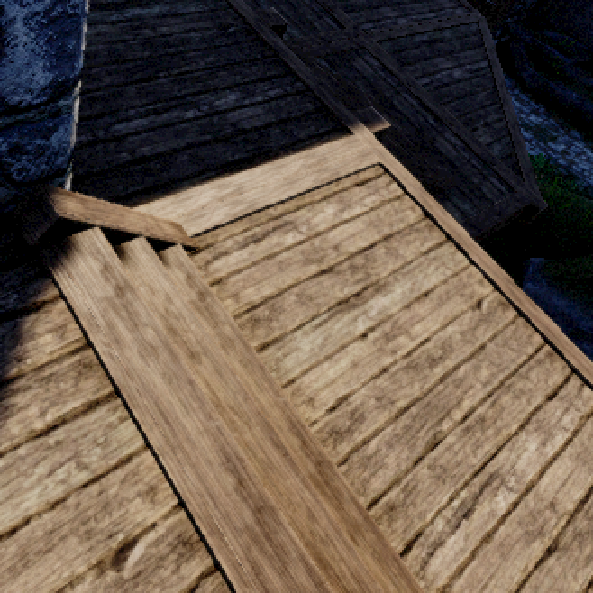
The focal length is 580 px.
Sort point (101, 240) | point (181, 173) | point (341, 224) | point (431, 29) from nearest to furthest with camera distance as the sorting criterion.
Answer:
point (101, 240) < point (181, 173) < point (341, 224) < point (431, 29)

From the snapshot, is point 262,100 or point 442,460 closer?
point 442,460

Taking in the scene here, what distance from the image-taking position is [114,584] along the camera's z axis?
6.28 ft

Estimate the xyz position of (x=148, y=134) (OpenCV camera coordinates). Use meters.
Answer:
(-0.98, -1.08, 3.65)

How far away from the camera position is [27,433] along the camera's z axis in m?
2.03

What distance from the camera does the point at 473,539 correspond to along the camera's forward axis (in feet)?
9.95

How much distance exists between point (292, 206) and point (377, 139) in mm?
1381

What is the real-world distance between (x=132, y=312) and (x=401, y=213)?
2.35 meters

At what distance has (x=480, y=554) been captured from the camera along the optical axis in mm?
3010

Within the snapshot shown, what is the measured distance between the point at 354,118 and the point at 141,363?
2.98 metres

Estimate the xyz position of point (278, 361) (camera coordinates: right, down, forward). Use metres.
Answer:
(-0.10, 0.32, 3.14)

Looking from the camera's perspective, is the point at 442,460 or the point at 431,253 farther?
the point at 431,253

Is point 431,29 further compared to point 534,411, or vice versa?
point 431,29

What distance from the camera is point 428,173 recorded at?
644 cm

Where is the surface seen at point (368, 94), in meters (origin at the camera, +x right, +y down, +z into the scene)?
(1.09, -3.07, 8.41)

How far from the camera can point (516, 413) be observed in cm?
353

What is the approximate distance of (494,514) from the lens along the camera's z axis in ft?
10.3

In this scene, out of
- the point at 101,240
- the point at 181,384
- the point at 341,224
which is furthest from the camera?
the point at 341,224

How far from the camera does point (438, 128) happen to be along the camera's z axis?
8.56 m

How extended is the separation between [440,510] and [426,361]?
0.80 m

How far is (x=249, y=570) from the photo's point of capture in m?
2.04

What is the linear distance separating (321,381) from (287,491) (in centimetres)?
82

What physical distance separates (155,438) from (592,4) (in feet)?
69.9
